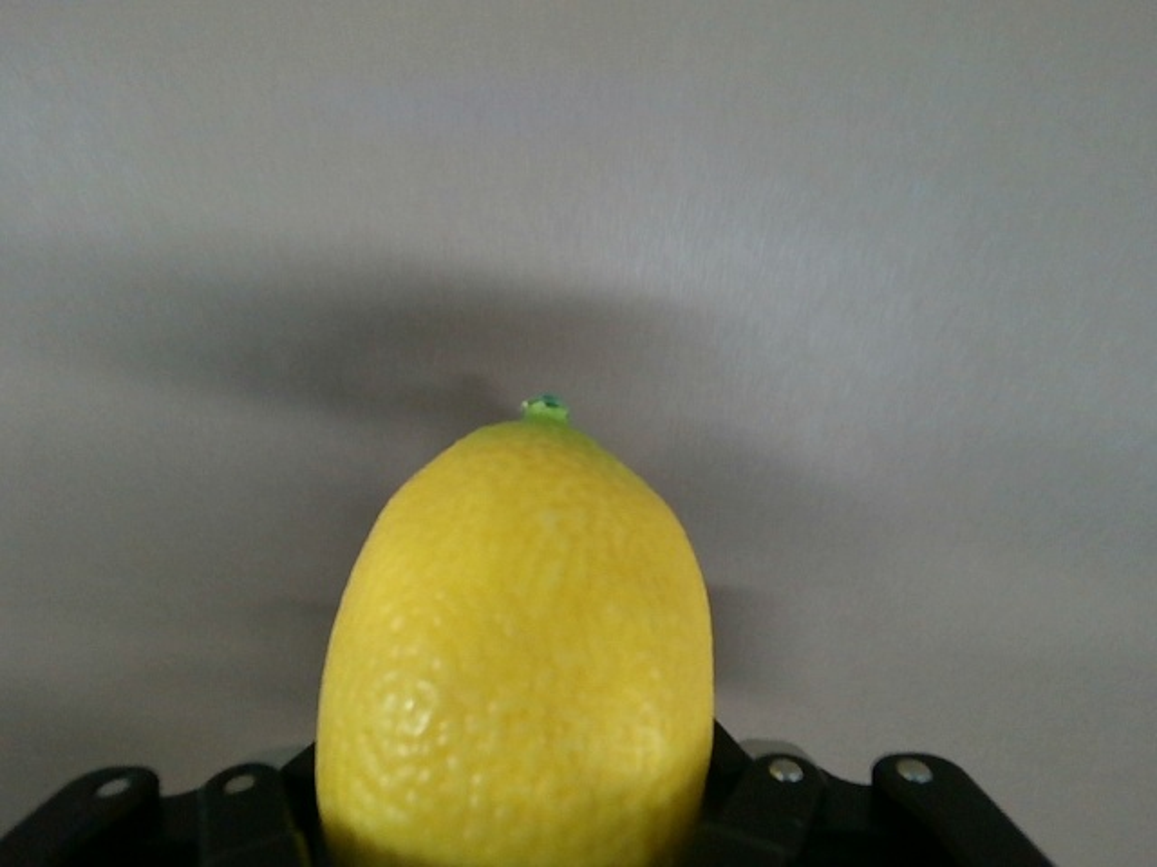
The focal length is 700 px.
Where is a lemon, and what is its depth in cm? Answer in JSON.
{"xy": [516, 708], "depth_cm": 9.1}
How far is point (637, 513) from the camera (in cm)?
11.2
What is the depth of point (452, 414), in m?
0.156
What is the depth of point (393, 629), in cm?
9.8
